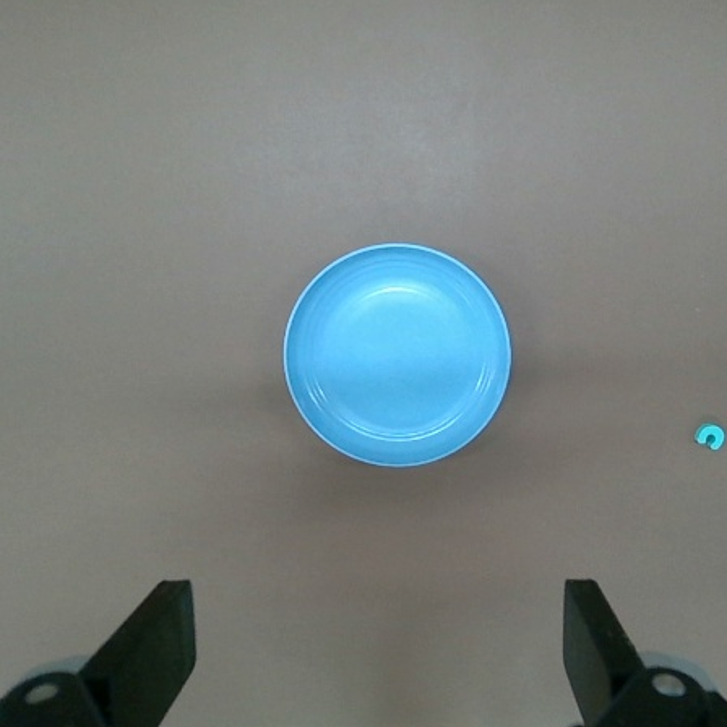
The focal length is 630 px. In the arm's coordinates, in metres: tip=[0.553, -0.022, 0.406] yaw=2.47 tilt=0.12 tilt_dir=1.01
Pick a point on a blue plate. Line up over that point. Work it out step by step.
Blue plate: at (395, 352)
Where the gripper would land: (402, 333)
Gap right in the picture ≈ -0.007 m
Gap up in the picture ≈ -0.017 m
Picture right, in the arm's axes = (cos(yaw), sin(yaw)) = (cos(2.47), sin(2.47)) = (-0.783, 0.622)
Picture up, in the arm's axes = (-sin(yaw), cos(yaw)) = (-0.622, -0.783)
Move = gap right × picture right + gap up × picture up = -0.007 × (-0.783, 0.622) + (-0.017) × (-0.622, -0.783) = (0.016, 0.009) m
Goal = tip + move = (0.553, -0.022) + (0.016, 0.009) = (0.569, -0.013) m
Length of the move = √(0.016² + 0.009²) = 0.018 m
Lined up already (within 0.02 m)? 0.018 < 0.02, so yes
